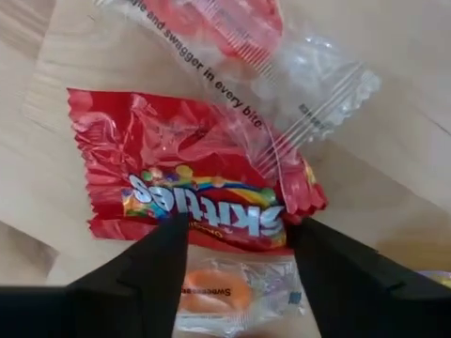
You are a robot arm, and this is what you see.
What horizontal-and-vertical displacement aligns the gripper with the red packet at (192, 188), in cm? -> 1.7 left; 1.8 up
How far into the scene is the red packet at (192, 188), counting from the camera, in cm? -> 9.3
